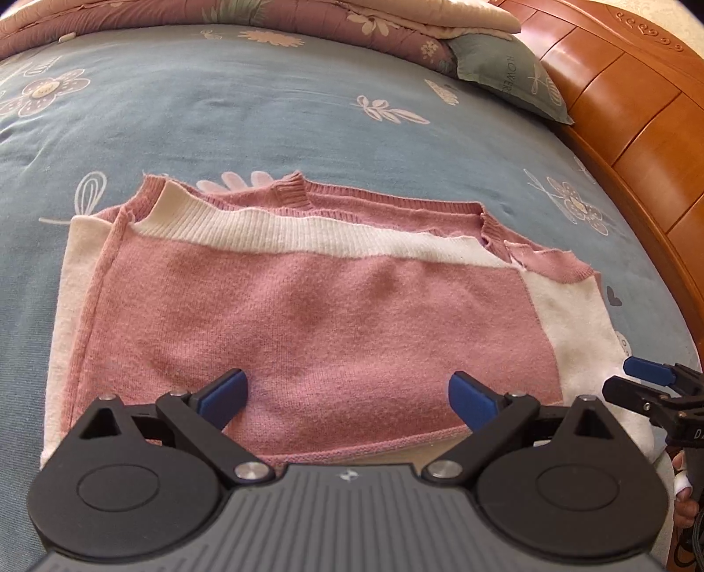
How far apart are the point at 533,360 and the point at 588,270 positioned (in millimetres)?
185

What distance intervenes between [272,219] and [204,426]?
0.154 metres

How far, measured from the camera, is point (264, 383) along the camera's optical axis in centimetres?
14.6

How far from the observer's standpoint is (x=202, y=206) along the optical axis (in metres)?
0.192

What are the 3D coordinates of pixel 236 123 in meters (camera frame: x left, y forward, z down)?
(0.119, 0.300, -0.185)

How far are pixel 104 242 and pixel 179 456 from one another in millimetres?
158

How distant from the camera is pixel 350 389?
0.153 m

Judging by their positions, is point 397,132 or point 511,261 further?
point 397,132

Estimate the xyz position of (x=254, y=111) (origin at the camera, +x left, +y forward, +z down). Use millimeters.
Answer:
(108, 324, -213)

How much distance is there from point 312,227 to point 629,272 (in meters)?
0.571

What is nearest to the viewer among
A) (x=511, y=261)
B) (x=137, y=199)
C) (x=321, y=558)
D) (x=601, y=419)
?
(x=321, y=558)

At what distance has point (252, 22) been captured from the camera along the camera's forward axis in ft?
1.947

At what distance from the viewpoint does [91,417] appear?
70 mm

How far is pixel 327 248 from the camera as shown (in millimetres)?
202

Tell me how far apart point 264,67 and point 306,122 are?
0.656 feet

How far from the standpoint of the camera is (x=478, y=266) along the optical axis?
0.772 ft

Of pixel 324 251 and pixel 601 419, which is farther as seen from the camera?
pixel 324 251

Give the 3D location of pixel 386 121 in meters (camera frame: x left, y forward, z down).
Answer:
(-0.051, 0.400, -0.240)

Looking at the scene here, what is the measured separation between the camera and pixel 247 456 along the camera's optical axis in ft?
0.223

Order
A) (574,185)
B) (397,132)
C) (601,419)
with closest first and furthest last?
1. (601,419)
2. (397,132)
3. (574,185)

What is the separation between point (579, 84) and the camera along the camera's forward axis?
71.2cm

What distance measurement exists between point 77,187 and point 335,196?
8.71 inches
